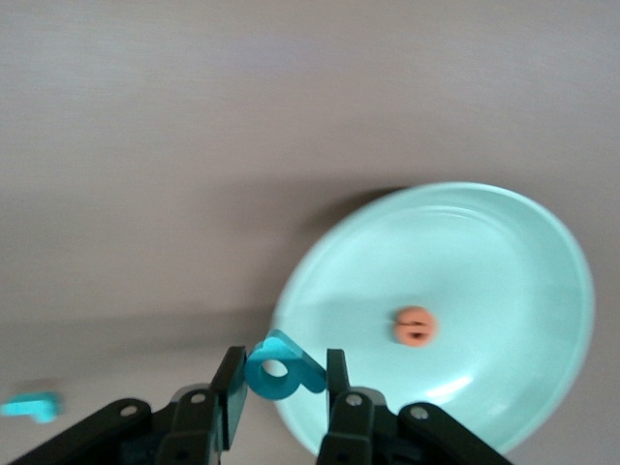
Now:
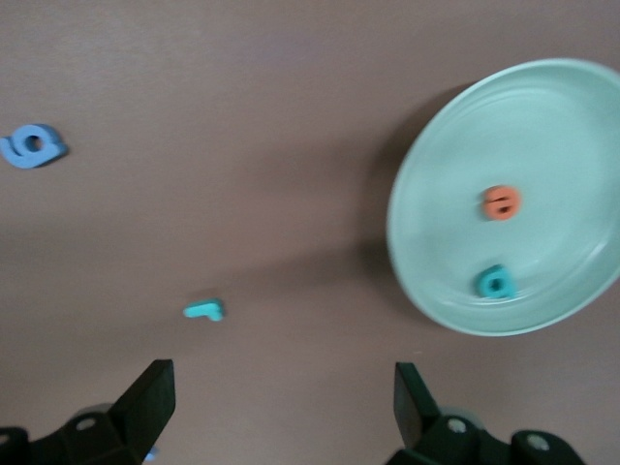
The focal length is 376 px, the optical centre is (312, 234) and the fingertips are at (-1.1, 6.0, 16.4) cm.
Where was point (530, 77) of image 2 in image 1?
[475, 198]
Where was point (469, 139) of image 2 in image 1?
[400, 241]
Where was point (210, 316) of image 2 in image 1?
[35, 416]
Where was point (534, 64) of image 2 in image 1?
[482, 187]
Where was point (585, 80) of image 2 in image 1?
[530, 220]
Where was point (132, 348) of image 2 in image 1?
out of view
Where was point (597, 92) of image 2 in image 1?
[539, 236]
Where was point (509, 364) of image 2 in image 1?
out of view
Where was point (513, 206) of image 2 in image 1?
[427, 335]
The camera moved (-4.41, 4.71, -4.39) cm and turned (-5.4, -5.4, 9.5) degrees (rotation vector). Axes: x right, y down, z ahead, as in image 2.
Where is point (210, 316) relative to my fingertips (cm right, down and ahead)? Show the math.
Match in image 1: (35, 416)
Lens distortion: small
Corrected for the turn = (35, 416) rotated by (5.4, 5.4, -9.5) degrees = (123, 401)
Parallax in x = 123 - 210 = -87 px
Pixels from centre = 123 - 312 = -189 px
Depth = (focal length * move right - pixels from centre * move ahead) / parallax = (376 * (-4.41) - (-189) * (-4.39)) / (-87) = (-1658.16 - 829.71) / (-87) = -2487.87 / (-87) = 28.6 cm
Right of the camera = (x - centre x) * depth / focal length = (210 - 312) * 28.6 / 376 = -7.8 cm
Down from the camera = (y - centre y) * depth / focal length = (316 - 234) * 28.6 / 376 = 6.2 cm
Offset = (right, down, depth) - fingertips = (-7.8, 6.2, 28.6) - (-1.1, 6.0, 16.4) = (-6.7, 0.2, 12.2) cm
Would closing now pinch that exact spot? no
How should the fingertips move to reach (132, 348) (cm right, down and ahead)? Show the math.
Match in image 1: out of view, so can't triangulate
Depth by eye: about 30.2 cm
Right of the camera: about -14.6 cm
Down from the camera: about 9.3 cm
Offset = (right, down, depth) - fingertips = (-14.6, 9.3, 30.2) - (-1.1, 6.0, 16.4) = (-13.5, 3.3, 13.8) cm
Would closing now pinch that exact spot? no
